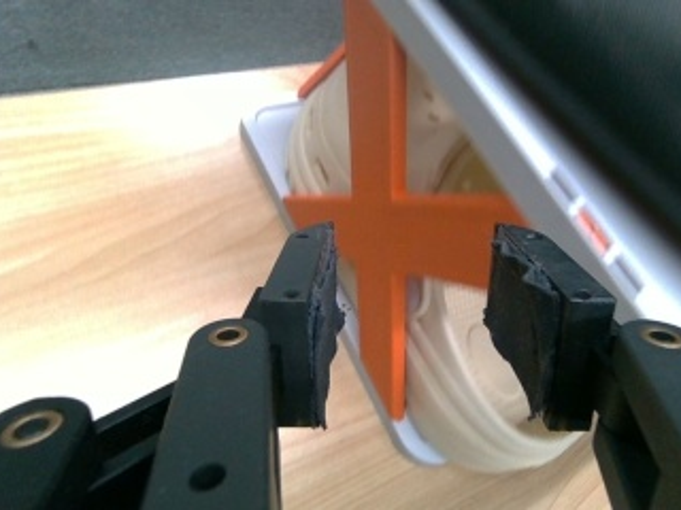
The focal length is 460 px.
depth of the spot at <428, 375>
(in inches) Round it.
8 inches.
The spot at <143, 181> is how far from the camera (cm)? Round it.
28 centimetres.
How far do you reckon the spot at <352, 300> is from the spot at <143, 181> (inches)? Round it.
6 inches.
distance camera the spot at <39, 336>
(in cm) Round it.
23 centimetres.
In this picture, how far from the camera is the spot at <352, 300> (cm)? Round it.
26 centimetres.
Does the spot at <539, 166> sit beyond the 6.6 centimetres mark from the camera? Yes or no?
Yes.
